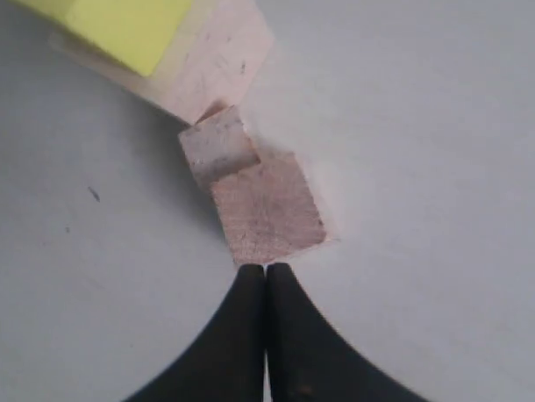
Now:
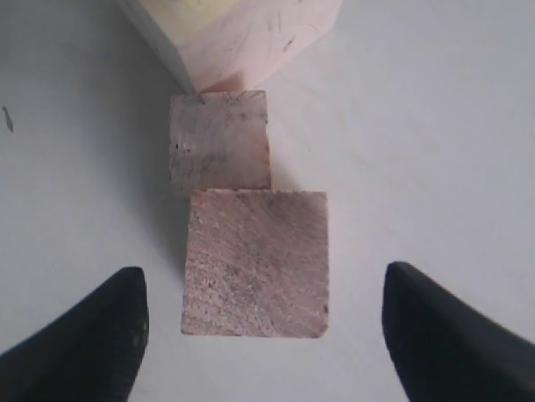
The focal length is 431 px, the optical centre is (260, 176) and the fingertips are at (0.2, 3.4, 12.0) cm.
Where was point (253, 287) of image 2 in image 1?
[269, 227]
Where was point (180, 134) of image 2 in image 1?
[192, 155]
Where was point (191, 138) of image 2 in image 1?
[200, 154]
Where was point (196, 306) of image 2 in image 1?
[239, 252]
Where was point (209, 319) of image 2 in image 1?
[250, 257]
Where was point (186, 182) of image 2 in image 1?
[207, 182]
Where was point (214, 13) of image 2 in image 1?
[173, 75]
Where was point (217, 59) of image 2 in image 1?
[192, 100]
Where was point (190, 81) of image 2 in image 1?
[183, 120]
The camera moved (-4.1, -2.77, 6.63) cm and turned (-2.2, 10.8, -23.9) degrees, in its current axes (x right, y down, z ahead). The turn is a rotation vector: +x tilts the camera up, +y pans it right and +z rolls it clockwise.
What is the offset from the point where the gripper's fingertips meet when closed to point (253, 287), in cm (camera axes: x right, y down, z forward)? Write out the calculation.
Same point in image 1: (269, 227)
Lens distortion: small
With the camera's turn undone = (269, 227) rotated by (2.2, -10.8, 23.9) degrees = (171, 194)
Shift in y = 194 − 287 = -93 px
Pixels from centre = 194 − 176 = 18 px
Depth = (focal length × move down − pixels from centre × move ahead) / shift = (431 × (-2.77) − 18 × 6.63) / (-93) = (-1193.87 − 119.34) / (-93) = -1313.21 / (-93) = 14.1 cm
Right of the camera = (x − centre x) × depth / focal length = (253 − 260) × 14.1 / 431 = -0.2 cm
Down from the camera = (y − centre y) × depth / focal length = (287 − 176) × 14.1 / 431 = 3.6 cm
From the fingertips = (right, down, depth) − fingertips = (-0.2, 3.6, 14.1) − (0.2, 3.4, 12.0) = (-0.4, 0.2, 2.1) cm
Would closing now pinch that exact spot? no
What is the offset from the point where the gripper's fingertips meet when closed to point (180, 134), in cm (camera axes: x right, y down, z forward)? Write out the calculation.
Same point in image 1: (192, 155)
Lens distortion: small
With the camera's turn undone = (192, 155) rotated by (2.2, -10.8, 23.9) degrees = (126, 93)
Shift in x = 126 − 180 = -54 px
Pixels from centre = 126 − 260 = -134 px
Depth = (focal length × move right − pixels from centre × move ahead) / shift = (431 × (-4.1) − (-134) × 6.63) / (-54) = (-1767.1 − (-888.42)) / (-54) = -878.68 / (-54) = 16.3 cm
Right of the camera = (x − centre x) × depth / focal length = (180 − 260) × 16.3 / 431 = -3.0 cm
Down from the camera = (y − centre y) × depth / focal length = (134 − 176) × 16.3 / 431 = -1.6 cm
From the fingertips = (right, down, depth) − fingertips = (-3.0, -1.6, 16.3) − (0.2, 3.4, 12.0) = (-3.2, -5.0, 4.3) cm
Would closing now pinch that exact spot? no
